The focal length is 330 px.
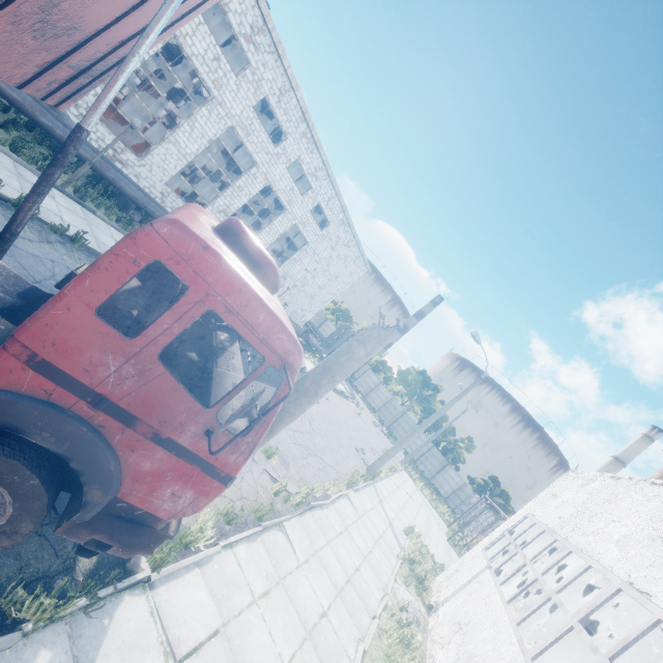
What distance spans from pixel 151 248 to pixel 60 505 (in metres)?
3.77

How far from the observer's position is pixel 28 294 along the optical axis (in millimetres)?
3891

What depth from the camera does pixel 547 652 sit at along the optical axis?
21.2 feet

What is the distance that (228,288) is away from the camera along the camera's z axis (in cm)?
275

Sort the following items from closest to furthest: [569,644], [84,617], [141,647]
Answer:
1. [84,617]
2. [141,647]
3. [569,644]

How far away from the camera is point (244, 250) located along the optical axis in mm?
3619

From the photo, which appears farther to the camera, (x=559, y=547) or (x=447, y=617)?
(x=559, y=547)

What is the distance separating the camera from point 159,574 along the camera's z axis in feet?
14.5

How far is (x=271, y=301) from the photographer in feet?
11.1

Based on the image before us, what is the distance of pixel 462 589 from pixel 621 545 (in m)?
6.27

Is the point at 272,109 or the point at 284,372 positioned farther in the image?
the point at 272,109

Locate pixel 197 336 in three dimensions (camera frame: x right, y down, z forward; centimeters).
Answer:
(-230, 8, 568)

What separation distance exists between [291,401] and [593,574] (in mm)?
16508

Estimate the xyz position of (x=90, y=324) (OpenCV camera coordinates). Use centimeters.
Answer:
(-181, -5, 250)

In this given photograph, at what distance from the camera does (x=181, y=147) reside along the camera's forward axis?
1814 centimetres

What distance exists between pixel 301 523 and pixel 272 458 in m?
1.92

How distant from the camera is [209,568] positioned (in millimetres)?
5398

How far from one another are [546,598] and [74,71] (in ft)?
42.0

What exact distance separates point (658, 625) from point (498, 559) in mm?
10693

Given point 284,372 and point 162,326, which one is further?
point 284,372

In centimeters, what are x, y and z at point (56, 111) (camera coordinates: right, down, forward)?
(-1099, -880, 1325)

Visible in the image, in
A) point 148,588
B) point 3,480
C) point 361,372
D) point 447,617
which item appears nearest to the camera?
point 3,480

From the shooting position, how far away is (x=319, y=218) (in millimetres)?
31047
